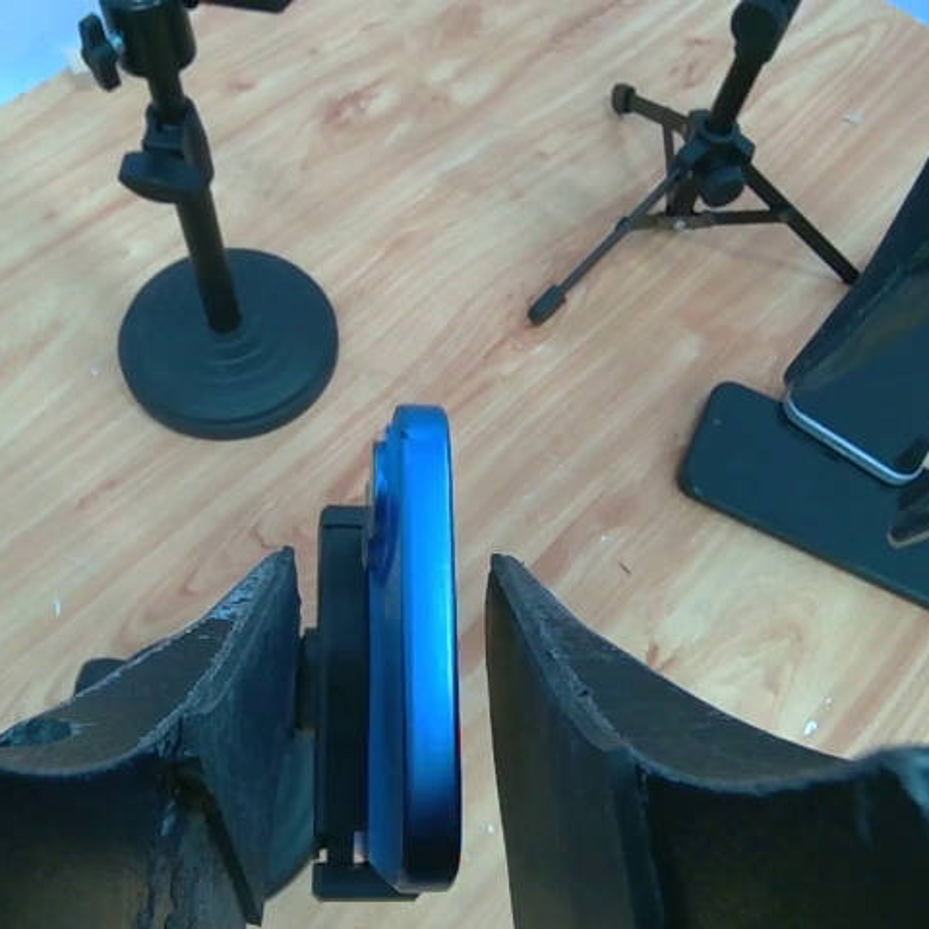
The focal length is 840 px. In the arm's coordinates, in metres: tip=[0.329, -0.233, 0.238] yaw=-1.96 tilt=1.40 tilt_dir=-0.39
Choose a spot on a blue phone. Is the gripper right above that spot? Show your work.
Blue phone: at (411, 488)
Going straight down, the gripper lands at: (392, 570)
Gap right in the picture ~ 0.003 m
Gap up in the picture ~ -0.001 m
Picture right, in the arm's axes = (cos(yaw), sin(yaw)) = (cos(-1.96), sin(-1.96)) = (-0.379, -0.925)
Picture up, in the arm's axes = (-sin(yaw), cos(yaw)) = (0.925, -0.379)
Move = gap right * picture right + gap up * picture up = 0.003 * (-0.379, -0.925) + (-0.001) * (0.925, -0.379) = (-0.002, -0.002) m
Target = tip + move = (0.329, -0.233) + (-0.002, -0.002) = (0.327, -0.235) m
Length of the move = sqrt((-0.002)**2 + (-0.002)**2) = 0.003 m
Lined up (within 0.02 m)? 0.003 < 0.02, so yes
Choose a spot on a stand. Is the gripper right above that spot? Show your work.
Stand: at (229, 339)
Going straight down, the gripper lands at: (392, 570)
Gap right in the picture ~ -0.084 m
Gap up in the picture ~ 0.203 m
Picture right, in the arm's axes = (cos(yaw), sin(yaw)) = (cos(-1.96), sin(-1.96)) = (-0.379, -0.925)
Picture up, in the arm's axes = (-sin(yaw), cos(yaw)) = (0.925, -0.379)
Move = gap right * picture right + gap up * picture up = -0.084 * (-0.379, -0.925) + 0.203 * (0.925, -0.379) = (0.220, 0.001) m
Target = tip + move = (0.329, -0.233) + (0.220, 0.001) = (0.549, -0.232) m
Length of the move = sqrt(0.220**2 + 0.001**2) = 0.220 m
Lined up (within 0.02 m)? 0.220 >= 0.02, so no
